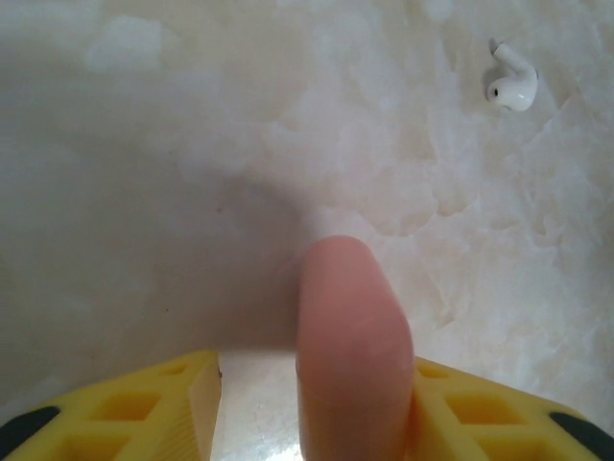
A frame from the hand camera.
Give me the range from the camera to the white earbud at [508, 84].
171 millimetres.
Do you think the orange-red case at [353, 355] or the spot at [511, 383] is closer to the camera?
The orange-red case at [353, 355].
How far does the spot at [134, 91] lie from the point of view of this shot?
95 millimetres.
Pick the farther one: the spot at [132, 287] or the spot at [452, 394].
The spot at [132, 287].
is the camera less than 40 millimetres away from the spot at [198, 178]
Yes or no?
No.
